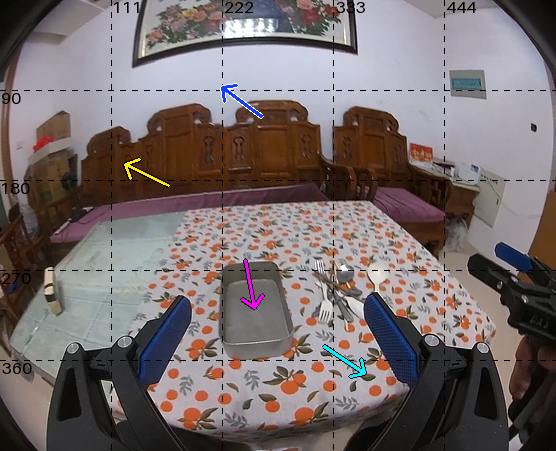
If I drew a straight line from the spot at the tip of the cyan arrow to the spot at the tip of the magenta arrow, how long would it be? around 252 millimeters
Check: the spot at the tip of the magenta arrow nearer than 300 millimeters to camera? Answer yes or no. no
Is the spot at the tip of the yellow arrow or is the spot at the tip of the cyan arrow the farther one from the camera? the spot at the tip of the yellow arrow
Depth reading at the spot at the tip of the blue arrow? around 1254 millimeters
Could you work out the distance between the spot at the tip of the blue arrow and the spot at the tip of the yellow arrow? around 972 millimeters
